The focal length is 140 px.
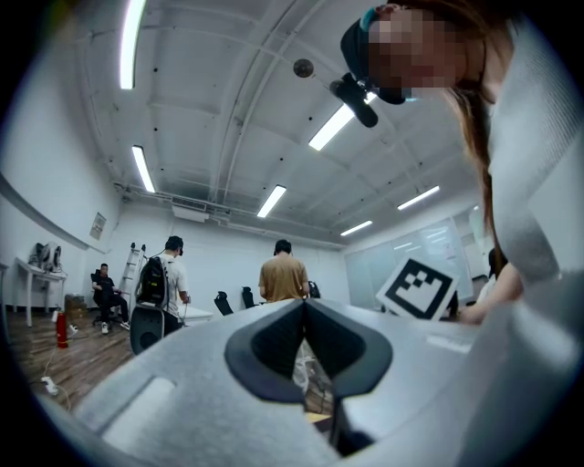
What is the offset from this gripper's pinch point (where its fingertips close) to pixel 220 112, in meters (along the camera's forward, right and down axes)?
(1.292, -1.057, -1.698)

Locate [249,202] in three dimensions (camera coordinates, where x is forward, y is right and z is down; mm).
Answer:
(3532, -1250, -761)

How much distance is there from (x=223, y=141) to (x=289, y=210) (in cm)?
263.3

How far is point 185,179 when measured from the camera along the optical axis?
7.789 ft

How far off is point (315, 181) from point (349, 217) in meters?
1.785

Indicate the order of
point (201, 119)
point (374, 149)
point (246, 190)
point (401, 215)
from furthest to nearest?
1. point (401, 215)
2. point (246, 190)
3. point (374, 149)
4. point (201, 119)

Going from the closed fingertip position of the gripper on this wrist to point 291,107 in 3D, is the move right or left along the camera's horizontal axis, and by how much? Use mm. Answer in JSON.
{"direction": "left", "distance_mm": 76}

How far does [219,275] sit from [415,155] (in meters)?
5.190

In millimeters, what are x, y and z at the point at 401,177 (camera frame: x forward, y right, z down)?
(2880, 2700, -1382)

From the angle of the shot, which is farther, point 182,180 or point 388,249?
point 388,249

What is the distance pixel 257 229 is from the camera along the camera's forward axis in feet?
11.052

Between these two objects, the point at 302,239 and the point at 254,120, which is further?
the point at 302,239

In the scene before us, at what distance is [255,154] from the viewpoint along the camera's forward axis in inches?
89.33

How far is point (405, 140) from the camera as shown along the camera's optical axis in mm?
1963

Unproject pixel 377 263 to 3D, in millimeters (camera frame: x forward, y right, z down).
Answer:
(3993, 2600, 1027)

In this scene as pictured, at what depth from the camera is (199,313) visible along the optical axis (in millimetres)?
1277

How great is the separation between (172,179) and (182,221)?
3.339 ft

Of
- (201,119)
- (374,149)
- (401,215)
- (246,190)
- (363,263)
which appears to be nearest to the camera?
(201,119)

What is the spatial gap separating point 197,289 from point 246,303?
1141 mm

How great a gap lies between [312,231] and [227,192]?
2.858 metres

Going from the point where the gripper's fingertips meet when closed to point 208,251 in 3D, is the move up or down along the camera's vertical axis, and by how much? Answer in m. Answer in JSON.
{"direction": "down", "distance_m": 0.420}

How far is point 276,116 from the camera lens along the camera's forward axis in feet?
5.489

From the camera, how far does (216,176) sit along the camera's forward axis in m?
2.356

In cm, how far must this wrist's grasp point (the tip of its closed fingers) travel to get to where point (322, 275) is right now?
465.7

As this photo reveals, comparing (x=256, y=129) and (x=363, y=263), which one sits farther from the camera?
(x=363, y=263)

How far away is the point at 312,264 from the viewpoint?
14.455ft

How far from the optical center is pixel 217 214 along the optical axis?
287.7 centimetres
